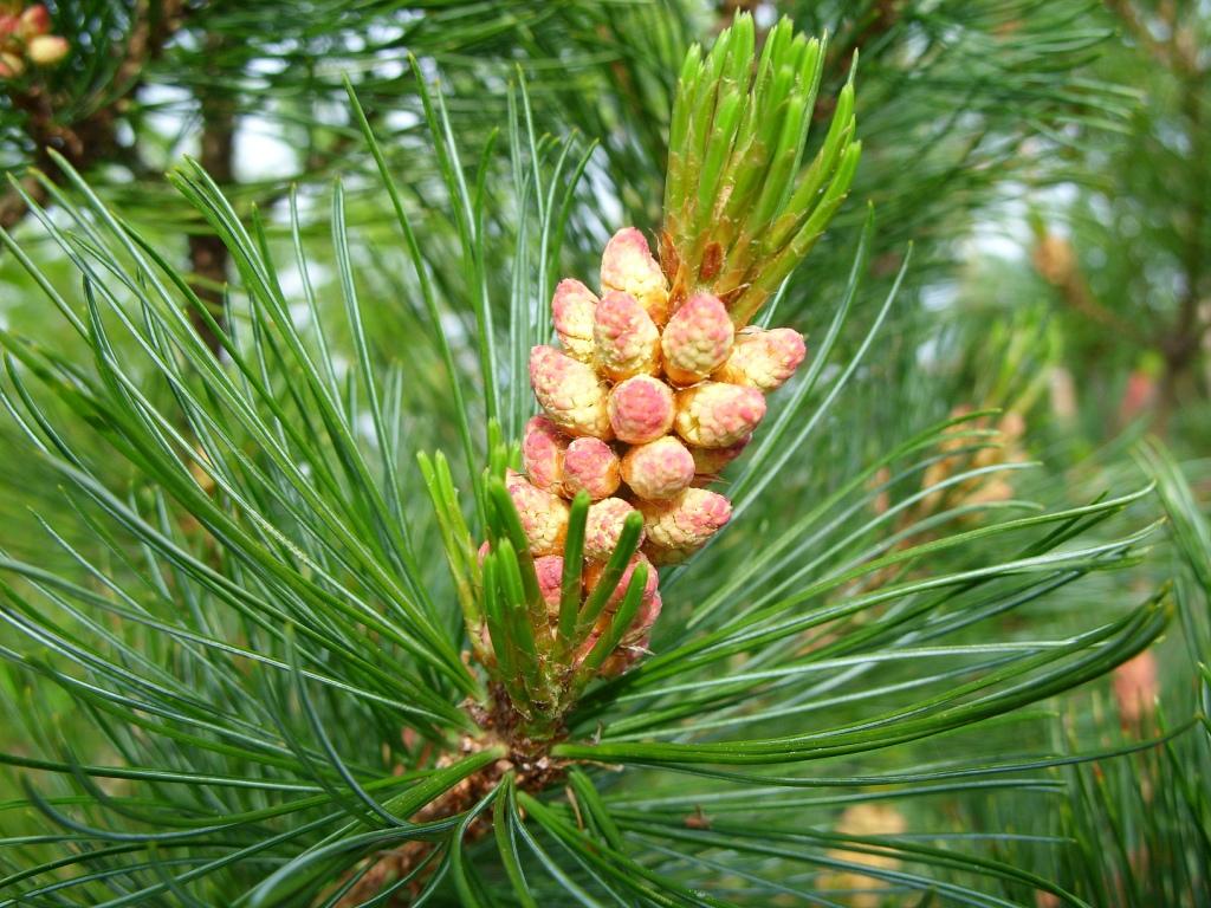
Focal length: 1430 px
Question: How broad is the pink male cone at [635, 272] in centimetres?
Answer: 0.8 cm

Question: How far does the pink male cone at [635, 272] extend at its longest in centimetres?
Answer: 1.3 cm

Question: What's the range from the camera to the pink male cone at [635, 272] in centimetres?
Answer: 18.4 cm

